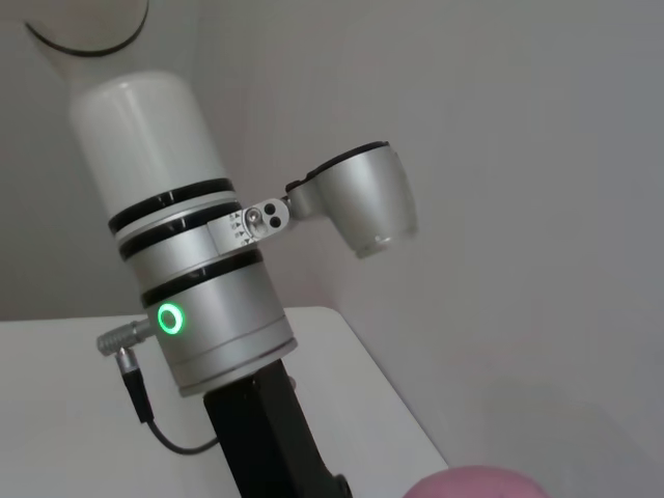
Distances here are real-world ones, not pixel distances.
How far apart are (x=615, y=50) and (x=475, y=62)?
148 millimetres

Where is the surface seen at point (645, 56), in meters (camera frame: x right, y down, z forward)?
(0.202, -0.128, 0.417)

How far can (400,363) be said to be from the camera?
0.723 meters

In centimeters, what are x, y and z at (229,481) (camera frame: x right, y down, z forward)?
(-9.7, 20.6, 56.4)

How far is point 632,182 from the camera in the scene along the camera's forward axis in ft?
1.421

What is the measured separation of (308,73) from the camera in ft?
2.850

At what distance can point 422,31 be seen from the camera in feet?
2.074

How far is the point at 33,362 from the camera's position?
65.7 cm

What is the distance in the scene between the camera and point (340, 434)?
64.9 cm

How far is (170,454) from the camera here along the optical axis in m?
0.579

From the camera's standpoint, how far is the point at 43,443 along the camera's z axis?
564mm

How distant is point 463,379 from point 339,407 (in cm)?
14.4

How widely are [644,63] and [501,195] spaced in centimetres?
16.5

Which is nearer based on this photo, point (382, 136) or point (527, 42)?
point (527, 42)

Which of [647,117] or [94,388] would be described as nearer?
[647,117]

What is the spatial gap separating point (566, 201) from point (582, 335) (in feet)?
0.347

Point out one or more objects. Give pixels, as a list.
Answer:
- peach [482,486]
